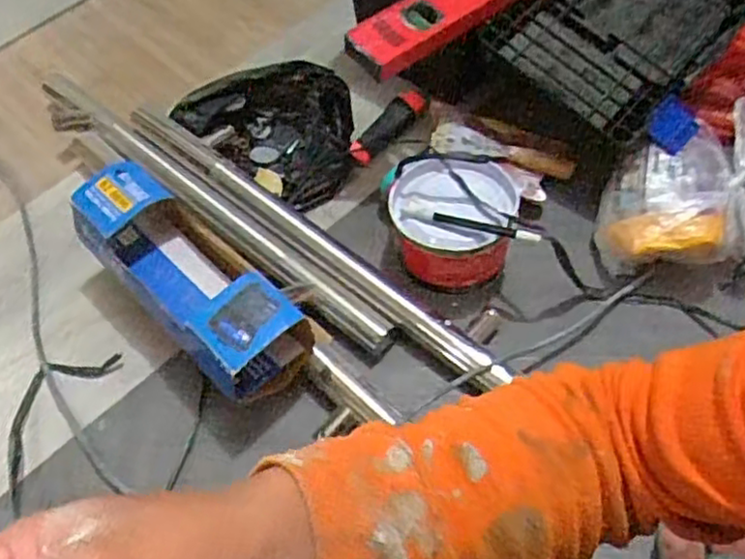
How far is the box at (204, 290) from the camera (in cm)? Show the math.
Endpoints: (87, 179), (291, 382)
Real span ≈ 29.1 cm
Span in the image = √((291 − 87)² + (382 − 179)²) = 288 px
Focal length ≈ 690 px
Depth = focal length × real span ÷ span in the image = 690 × 29.1 ÷ 288 = 69.7 cm
